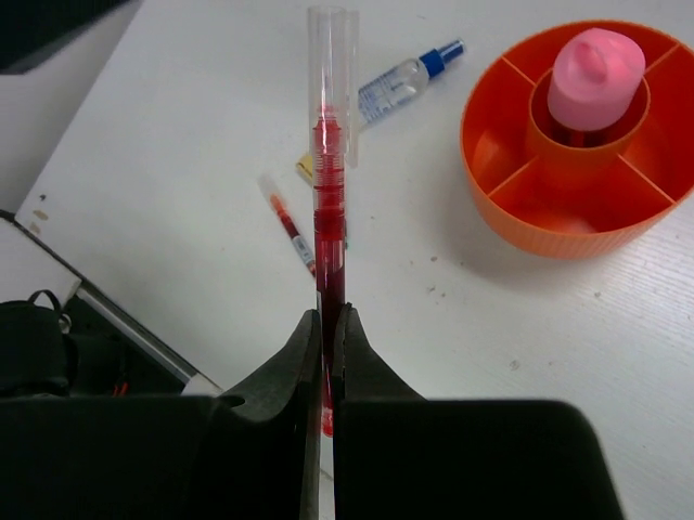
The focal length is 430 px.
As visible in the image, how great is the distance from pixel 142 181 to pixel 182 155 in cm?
6.1

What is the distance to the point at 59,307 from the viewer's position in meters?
0.50

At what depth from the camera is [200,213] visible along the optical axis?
18.42 inches

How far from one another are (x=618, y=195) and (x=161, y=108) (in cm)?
49.9

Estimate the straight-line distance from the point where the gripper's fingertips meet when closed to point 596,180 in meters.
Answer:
0.22

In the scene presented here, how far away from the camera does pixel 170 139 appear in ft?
1.66

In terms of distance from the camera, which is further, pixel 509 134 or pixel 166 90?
pixel 166 90

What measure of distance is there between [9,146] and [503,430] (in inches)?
28.61

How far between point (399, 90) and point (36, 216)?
1.626 feet

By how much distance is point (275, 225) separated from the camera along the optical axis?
1.418 ft

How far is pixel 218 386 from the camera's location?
417 millimetres

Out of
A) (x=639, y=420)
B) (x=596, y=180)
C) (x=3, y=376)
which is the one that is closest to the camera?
(x=596, y=180)

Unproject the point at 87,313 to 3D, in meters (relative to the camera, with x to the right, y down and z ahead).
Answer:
(-0.301, 0.058, 0.488)

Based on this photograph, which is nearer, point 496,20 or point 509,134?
point 509,134

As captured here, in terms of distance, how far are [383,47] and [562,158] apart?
260mm

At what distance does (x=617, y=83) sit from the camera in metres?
0.21

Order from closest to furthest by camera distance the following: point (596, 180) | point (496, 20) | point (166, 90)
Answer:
1. point (596, 180)
2. point (496, 20)
3. point (166, 90)

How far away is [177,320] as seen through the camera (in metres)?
0.45

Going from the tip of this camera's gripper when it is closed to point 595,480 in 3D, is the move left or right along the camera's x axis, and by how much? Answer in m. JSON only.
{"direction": "right", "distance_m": 0.023}

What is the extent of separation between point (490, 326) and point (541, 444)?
0.33m

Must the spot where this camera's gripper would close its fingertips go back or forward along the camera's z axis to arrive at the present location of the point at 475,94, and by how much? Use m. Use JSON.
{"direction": "forward", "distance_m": 0.146}

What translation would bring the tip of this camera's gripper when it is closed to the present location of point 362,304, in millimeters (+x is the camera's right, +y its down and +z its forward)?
(17, 18, 236)

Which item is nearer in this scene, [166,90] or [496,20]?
[496,20]

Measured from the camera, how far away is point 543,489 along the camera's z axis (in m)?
0.03

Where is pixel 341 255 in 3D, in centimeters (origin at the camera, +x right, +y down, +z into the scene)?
(-0.3, -0.3, 13.9)

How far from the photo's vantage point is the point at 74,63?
1.897 ft

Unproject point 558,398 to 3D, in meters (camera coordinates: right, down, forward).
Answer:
(0.157, 0.101, 0.319)
